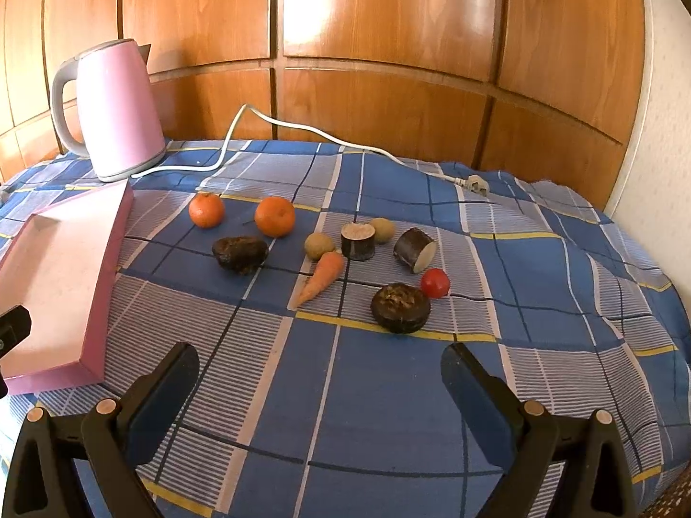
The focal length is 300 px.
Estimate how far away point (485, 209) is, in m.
0.323
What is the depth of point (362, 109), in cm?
46.9
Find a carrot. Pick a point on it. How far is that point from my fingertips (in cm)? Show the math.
Where the fingertips would meet: pixel (322, 337), depth ≈ 12.9 cm
Carrot: pixel (321, 279), depth ≈ 24.0 cm
Forward = object depth - fingertip depth = 24.0 - 12.9 = 11.1 cm
Right of the fingertips ≈ 0.0 cm
Down from the fingertips ≈ -1.8 cm
Total distance = sqrt(forward^2 + right^2 + down^2) = sqrt(11.1^2 + 0.0^2 + (-1.8)^2) = 11.2 cm
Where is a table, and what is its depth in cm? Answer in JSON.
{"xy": [373, 425], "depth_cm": 15.3}
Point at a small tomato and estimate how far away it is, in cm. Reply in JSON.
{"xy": [434, 283], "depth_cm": 23.1}
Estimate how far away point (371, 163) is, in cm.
41.6
